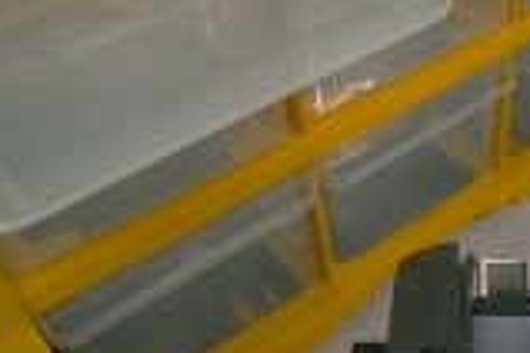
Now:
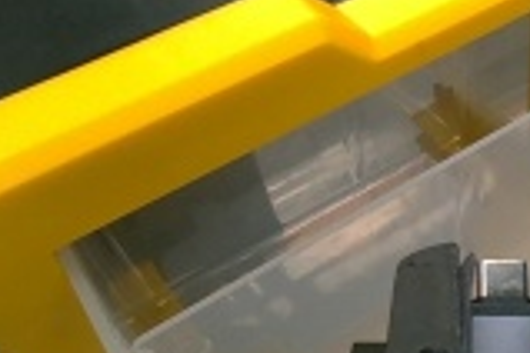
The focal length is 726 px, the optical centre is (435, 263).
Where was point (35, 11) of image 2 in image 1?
out of view
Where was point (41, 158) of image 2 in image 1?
out of view
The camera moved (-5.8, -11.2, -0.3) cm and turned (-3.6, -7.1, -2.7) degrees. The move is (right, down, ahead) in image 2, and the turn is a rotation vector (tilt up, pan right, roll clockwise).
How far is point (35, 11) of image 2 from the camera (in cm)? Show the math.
Match in image 1: out of view, so can't triangulate
Depth ≈ 12.0 cm
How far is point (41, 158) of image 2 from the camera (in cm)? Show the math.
Match in image 1: out of view, so can't triangulate
Depth ≈ 10.0 cm
